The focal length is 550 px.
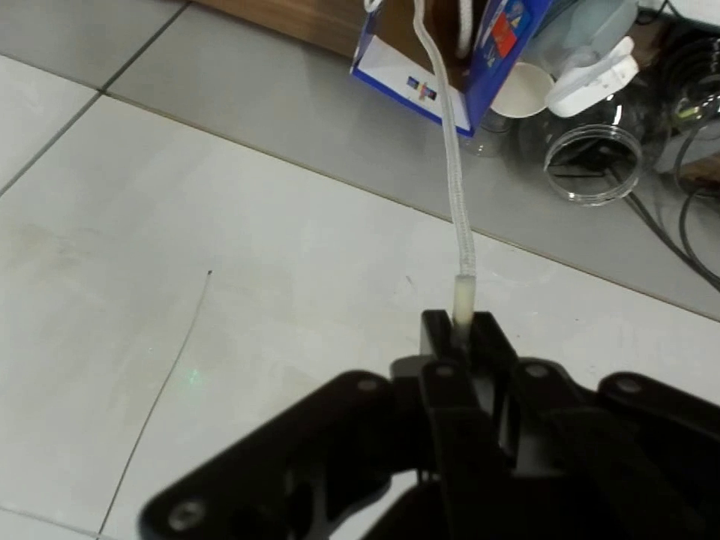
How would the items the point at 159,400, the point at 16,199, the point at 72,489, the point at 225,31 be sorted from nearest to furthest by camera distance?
the point at 72,489
the point at 159,400
the point at 16,199
the point at 225,31

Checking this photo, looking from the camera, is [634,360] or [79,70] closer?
[634,360]

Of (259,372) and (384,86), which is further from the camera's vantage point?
(384,86)

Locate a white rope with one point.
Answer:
[452,166]

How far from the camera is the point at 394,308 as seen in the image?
63.4 centimetres

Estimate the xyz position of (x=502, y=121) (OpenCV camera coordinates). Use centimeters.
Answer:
(21.9, -22.8, 84.9)

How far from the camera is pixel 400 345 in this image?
605 millimetres

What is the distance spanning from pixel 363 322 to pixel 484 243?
228 millimetres

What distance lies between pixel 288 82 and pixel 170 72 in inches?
6.61

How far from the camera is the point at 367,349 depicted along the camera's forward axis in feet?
1.952

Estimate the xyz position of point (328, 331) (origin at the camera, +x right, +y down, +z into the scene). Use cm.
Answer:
(-3.4, 6.7, 60.0)

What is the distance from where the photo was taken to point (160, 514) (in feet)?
0.274

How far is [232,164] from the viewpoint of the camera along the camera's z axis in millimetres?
709

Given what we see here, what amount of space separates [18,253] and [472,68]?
21.36 inches

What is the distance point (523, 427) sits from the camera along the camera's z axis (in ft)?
0.400

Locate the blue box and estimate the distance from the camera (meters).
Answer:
(503, 55), 0.572 meters

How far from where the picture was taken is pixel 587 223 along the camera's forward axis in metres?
0.802

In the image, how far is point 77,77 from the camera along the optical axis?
746 millimetres

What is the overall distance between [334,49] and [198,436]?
0.635 meters
